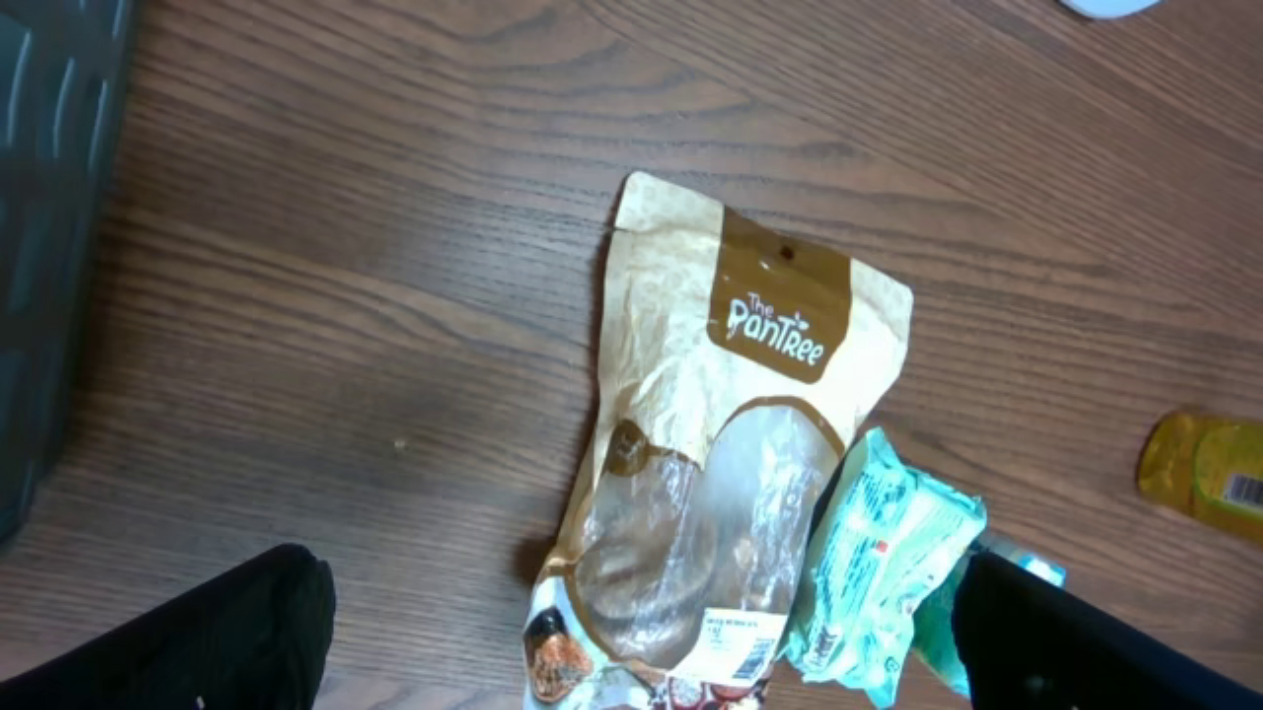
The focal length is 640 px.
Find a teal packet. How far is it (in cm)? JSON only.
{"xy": [900, 525], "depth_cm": 29.5}
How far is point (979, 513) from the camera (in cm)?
30.7
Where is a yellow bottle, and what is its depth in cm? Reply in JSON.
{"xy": [1198, 476], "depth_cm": 35.4}
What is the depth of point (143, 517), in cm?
23.3
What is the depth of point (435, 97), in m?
0.24
